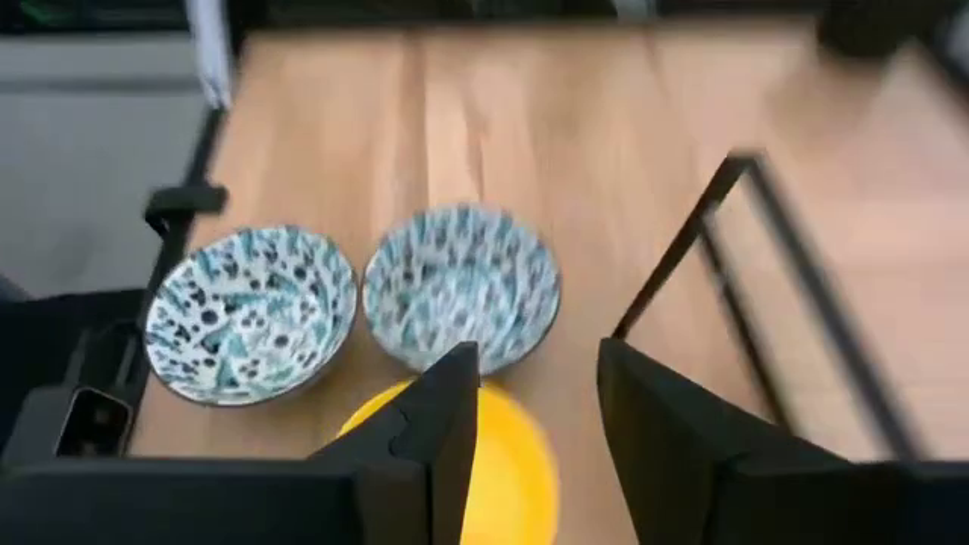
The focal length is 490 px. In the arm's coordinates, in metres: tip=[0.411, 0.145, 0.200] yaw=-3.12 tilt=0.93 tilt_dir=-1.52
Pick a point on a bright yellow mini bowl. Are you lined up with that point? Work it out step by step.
Bright yellow mini bowl: at (512, 494)
Where the gripper would land if lowered straight down: (516, 491)
Offset right in the picture ≈ -0.003 m
Offset up in the picture ≈ -0.001 m
Picture right, in the arm's axes = (cos(yaw), sin(yaw)) = (cos(-3.12), sin(-3.12)) = (-1.000, -0.022)
Picture up, in the arm's axes = (-sin(yaw), cos(yaw)) = (0.022, -1.000)
Move = offset right × picture right + offset up × picture up = -0.003 × (-1.000, -0.022) + (-0.001) × (0.022, -1.000) = (0.003, 0.001) m
New position = tip + move = (0.411, 0.145) + (0.003, 0.001) = (0.414, 0.146) m
Distance to move = √(0.003² + 0.001²) = 0.003 m
Lined up (within 0.02 m)? 0.003 < 0.02, so yes
